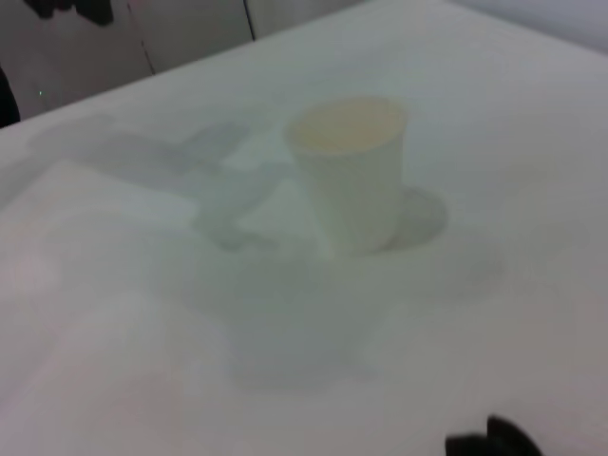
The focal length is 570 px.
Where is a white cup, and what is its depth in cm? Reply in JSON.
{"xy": [345, 142], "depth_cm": 38.6}
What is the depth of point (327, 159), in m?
0.332
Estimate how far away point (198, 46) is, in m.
1.756
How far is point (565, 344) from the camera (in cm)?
31.0
